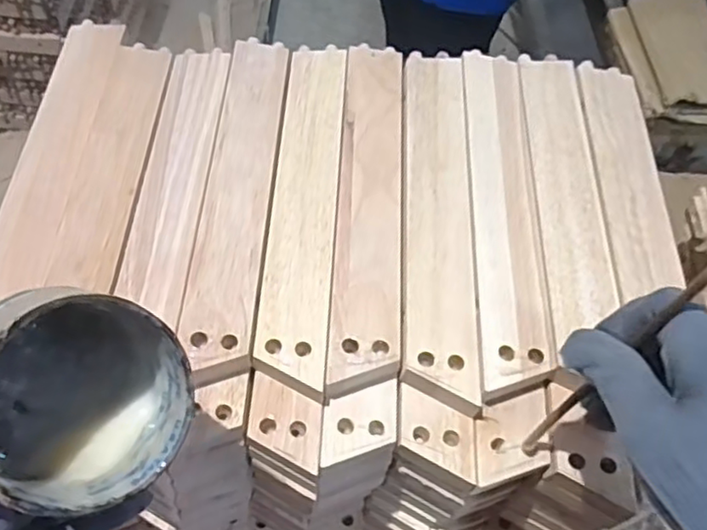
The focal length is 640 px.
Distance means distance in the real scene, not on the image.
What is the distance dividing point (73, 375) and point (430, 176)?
0.943ft

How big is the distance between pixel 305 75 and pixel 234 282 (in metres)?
0.201

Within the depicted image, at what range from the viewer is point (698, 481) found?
237mm

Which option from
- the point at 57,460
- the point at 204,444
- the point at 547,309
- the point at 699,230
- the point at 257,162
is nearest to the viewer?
the point at 57,460

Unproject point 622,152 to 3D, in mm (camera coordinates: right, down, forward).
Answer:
(194, -80, 491)

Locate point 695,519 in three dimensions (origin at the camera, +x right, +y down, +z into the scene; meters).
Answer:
(0.123, 0.092, 0.236)

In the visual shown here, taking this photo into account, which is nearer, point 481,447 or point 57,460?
point 57,460

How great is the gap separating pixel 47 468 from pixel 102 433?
26 mm

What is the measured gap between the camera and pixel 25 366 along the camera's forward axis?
0.811ft

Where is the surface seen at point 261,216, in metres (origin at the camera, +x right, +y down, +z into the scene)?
(-0.063, -0.032, 0.428)

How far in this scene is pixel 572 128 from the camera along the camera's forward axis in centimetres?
50.5

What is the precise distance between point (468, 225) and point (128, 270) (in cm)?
22.6

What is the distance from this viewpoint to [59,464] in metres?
0.251

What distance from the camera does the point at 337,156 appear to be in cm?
46.6

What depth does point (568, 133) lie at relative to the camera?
0.502 m

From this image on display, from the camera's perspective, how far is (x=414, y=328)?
39.1 cm

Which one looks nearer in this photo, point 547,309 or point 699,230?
point 547,309

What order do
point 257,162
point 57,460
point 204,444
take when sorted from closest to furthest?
point 57,460 < point 204,444 < point 257,162

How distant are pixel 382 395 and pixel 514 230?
0.483 ft

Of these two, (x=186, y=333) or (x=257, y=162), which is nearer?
(x=186, y=333)

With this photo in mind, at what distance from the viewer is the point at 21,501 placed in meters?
0.209

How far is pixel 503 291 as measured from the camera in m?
0.412

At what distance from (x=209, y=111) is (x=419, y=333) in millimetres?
234
